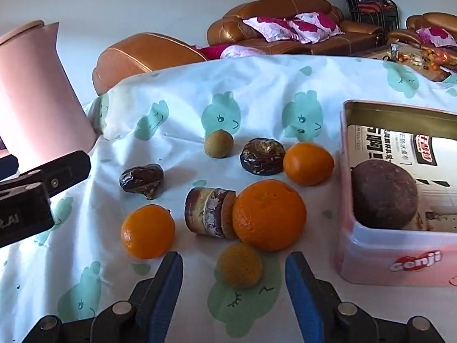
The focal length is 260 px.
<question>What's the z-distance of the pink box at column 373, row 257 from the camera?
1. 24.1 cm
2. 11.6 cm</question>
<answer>2</answer>
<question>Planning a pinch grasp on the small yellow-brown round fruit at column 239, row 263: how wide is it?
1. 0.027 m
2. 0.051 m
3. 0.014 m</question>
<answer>1</answer>
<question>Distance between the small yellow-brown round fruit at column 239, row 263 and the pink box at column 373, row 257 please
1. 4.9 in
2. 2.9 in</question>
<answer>2</answer>
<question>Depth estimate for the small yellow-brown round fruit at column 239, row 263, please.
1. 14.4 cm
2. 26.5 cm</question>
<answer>1</answer>
